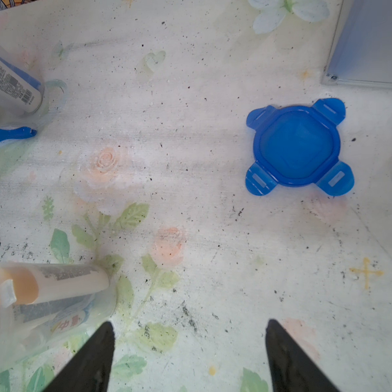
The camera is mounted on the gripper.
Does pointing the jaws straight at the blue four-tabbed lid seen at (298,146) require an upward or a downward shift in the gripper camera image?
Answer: Up
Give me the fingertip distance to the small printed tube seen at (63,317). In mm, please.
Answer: 175 mm
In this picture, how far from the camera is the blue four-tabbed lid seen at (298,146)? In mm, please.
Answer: 237 mm
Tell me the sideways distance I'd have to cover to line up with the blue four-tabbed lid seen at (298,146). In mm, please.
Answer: 117 mm to the right
